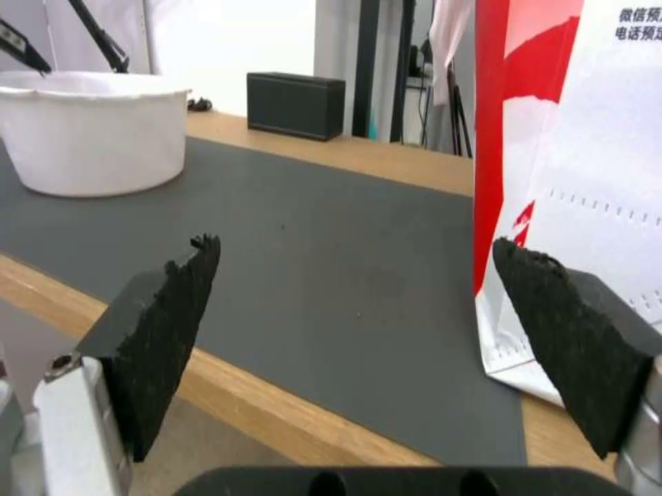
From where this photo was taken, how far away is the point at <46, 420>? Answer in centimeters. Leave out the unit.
6.0
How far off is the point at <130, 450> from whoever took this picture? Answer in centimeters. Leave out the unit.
7.9
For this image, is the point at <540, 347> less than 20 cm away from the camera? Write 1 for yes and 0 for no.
1
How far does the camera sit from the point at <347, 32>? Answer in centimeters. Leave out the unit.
99.2
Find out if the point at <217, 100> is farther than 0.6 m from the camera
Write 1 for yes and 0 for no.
1
